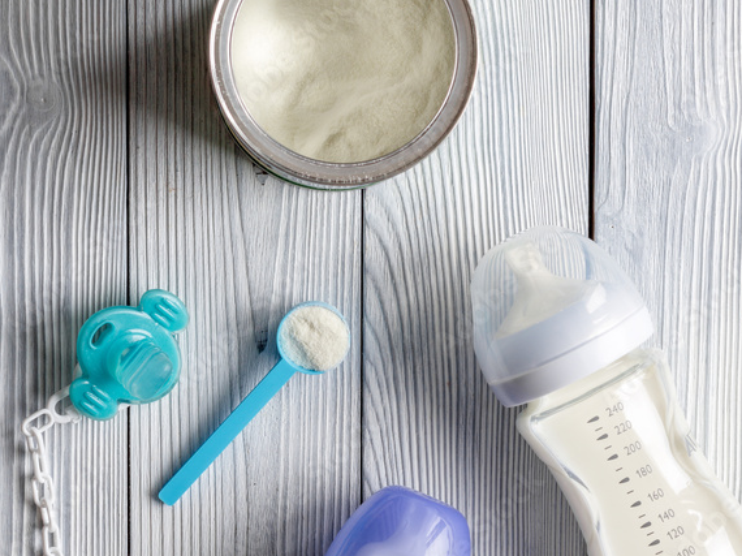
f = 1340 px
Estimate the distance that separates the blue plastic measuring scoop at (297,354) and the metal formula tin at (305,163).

approx. 89 mm

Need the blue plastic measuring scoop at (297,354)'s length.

approx. 103 mm

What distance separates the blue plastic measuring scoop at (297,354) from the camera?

approx. 533 mm

